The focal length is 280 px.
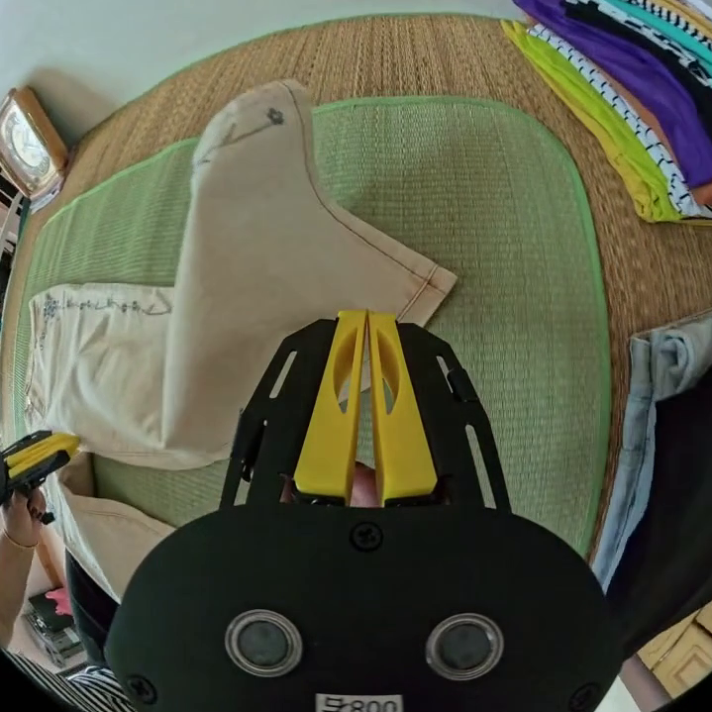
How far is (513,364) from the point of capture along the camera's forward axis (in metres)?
0.185

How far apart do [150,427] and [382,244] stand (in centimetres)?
29.0

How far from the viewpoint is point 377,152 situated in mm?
212

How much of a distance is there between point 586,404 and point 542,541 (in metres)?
0.189

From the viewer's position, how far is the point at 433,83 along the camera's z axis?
0.683ft

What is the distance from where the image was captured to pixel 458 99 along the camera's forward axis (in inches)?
7.80

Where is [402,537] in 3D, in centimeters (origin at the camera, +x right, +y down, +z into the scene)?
(0.9, 3.6, 4.9)

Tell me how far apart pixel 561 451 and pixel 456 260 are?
0.562ft

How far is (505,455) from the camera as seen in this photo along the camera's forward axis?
0.600ft

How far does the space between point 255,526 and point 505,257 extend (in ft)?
0.734

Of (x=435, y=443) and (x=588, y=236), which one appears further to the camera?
(x=588, y=236)

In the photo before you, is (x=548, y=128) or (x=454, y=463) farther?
(x=548, y=128)

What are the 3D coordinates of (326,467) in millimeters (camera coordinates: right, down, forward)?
(-7, 28, 67)

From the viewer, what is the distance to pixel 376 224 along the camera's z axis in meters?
0.209

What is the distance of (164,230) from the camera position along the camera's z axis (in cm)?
25.5

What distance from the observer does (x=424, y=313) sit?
198 mm

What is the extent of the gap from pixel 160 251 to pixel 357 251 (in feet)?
0.759

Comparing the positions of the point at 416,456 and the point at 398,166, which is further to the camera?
the point at 398,166

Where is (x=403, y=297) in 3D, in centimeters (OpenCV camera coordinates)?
(3.5, -4.3, 20.0)

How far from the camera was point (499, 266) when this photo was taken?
0.189 metres

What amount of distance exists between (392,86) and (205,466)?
44.0cm
